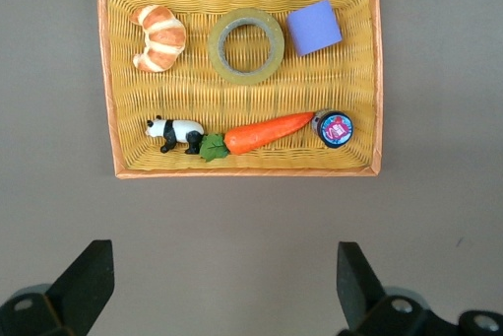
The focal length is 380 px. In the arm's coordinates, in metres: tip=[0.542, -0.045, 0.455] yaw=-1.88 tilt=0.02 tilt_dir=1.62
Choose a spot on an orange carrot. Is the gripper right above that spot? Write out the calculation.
Orange carrot: at (247, 138)
Going straight down, the gripper lands at: (248, 134)
Error right in the picture ~ 0.000 m
Error up in the picture ~ -0.005 m
Picture right, in the arm's axes = (cos(yaw), sin(yaw)) = (cos(-1.88), sin(-1.88)) = (-0.304, -0.953)
Picture up, in the arm's axes = (-sin(yaw), cos(yaw)) = (0.953, -0.304)
Move = error right * picture right + error up * picture up = 0.000 * (-0.304, -0.953) + (-0.005) * (0.953, -0.304) = (-0.005, 0.002) m
New position = tip + move = (0.542, -0.045) + (-0.005, 0.002) = (0.537, -0.043) m
Length of the move = sqrt((-0.005)**2 + 0.002**2) = 0.005 m
Lined up (within 0.02 m)? 0.005 < 0.02, so yes
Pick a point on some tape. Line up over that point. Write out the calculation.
Tape: at (242, 17)
Going straight down, the gripper lands at: (248, 134)
Error right in the picture ~ -0.003 m
Error up in the picture ~ 0.172 m
Picture right, in the arm's axes = (cos(yaw), sin(yaw)) = (cos(-1.88), sin(-1.88)) = (-0.304, -0.953)
Picture up, in the arm's axes = (-sin(yaw), cos(yaw)) = (0.953, -0.304)
Move = error right * picture right + error up * picture up = -0.003 * (-0.304, -0.953) + 0.172 * (0.953, -0.304) = (0.165, -0.049) m
New position = tip + move = (0.542, -0.045) + (0.165, -0.049) = (0.707, -0.094) m
Length of the move = sqrt(0.165**2 + (-0.049)**2) = 0.172 m
Lined up already (within 0.02 m)? 0.172 >= 0.02, so no
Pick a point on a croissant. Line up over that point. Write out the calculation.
Croissant: at (163, 32)
Going straight down, the gripper lands at: (248, 134)
Error right in the picture ~ -0.118 m
Error up in the picture ~ 0.155 m
Picture right, in the arm's axes = (cos(yaw), sin(yaw)) = (cos(-1.88), sin(-1.88)) = (-0.304, -0.953)
Picture up, in the arm's axes = (-sin(yaw), cos(yaw)) = (0.953, -0.304)
Move = error right * picture right + error up * picture up = -0.118 * (-0.304, -0.953) + 0.155 * (0.953, -0.304) = (0.184, 0.065) m
New position = tip + move = (0.542, -0.045) + (0.184, 0.065) = (0.726, 0.020) m
Length of the move = sqrt(0.184**2 + 0.065**2) = 0.195 m
Lined up already (within 0.02 m)? 0.195 >= 0.02, so no
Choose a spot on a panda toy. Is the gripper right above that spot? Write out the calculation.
Panda toy: at (174, 130)
Going straight down, the gripper lands at: (248, 134)
Error right in the picture ~ -0.113 m
Error up in the picture ~ 0.008 m
Picture right, in the arm's axes = (cos(yaw), sin(yaw)) = (cos(-1.88), sin(-1.88)) = (-0.304, -0.953)
Picture up, in the arm's axes = (-sin(yaw), cos(yaw)) = (0.953, -0.304)
Move = error right * picture right + error up * picture up = -0.113 * (-0.304, -0.953) + 0.008 * (0.953, -0.304) = (0.042, 0.105) m
New position = tip + move = (0.542, -0.045) + (0.042, 0.105) = (0.584, 0.060) m
Length of the move = sqrt(0.042**2 + 0.105**2) = 0.113 m
Lined up (within 0.02 m)? 0.113 >= 0.02, so no
